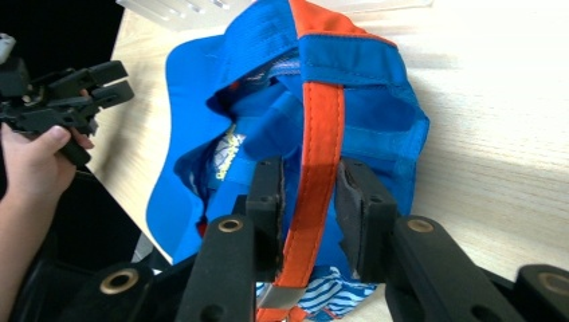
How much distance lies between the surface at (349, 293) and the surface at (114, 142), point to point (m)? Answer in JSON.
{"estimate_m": 0.408}
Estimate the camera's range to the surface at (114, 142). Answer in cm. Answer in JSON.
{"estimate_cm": 42.1}
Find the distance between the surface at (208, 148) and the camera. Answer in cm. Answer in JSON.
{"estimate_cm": 22.7}
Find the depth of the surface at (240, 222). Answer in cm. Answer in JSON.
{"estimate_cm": 7.2}
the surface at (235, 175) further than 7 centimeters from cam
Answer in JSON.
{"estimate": true}
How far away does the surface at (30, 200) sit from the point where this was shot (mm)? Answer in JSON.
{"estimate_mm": 349}
